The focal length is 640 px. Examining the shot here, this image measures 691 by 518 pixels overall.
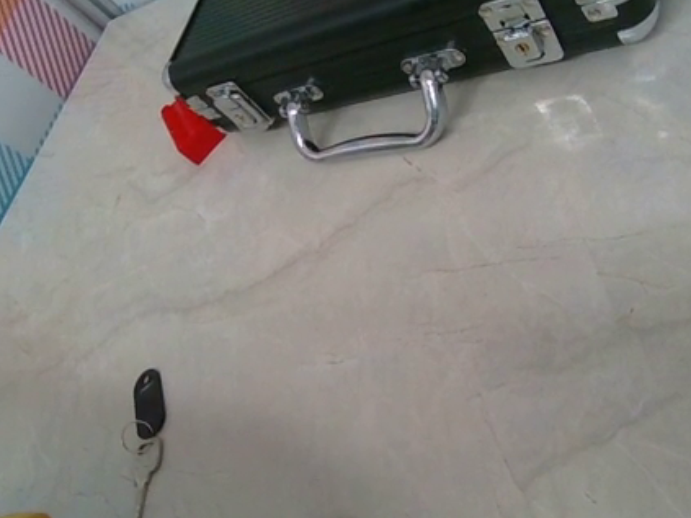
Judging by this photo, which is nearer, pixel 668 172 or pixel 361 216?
pixel 668 172

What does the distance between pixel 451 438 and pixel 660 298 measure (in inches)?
3.78

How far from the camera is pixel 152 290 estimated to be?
441 mm

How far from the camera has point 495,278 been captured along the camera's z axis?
0.277 metres

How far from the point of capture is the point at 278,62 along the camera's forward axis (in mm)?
372

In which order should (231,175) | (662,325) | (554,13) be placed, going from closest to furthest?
1. (662,325)
2. (554,13)
3. (231,175)

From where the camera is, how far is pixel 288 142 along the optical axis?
425mm

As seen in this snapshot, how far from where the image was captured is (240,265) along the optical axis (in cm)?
39.4

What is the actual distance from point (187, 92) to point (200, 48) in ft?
0.098

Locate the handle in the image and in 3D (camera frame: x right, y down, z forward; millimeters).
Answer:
[361, 123], at (10, -79, 384)

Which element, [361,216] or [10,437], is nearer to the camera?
[361,216]

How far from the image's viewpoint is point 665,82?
274 mm

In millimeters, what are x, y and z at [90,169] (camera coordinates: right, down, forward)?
(-233, -82, 603)

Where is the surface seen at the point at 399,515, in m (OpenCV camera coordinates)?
(0.022, 0.103, 0.251)

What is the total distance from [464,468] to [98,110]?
0.558 m

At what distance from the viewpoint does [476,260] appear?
0.289 metres

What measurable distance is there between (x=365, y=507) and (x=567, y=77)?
219mm

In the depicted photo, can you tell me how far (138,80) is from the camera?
0.633m
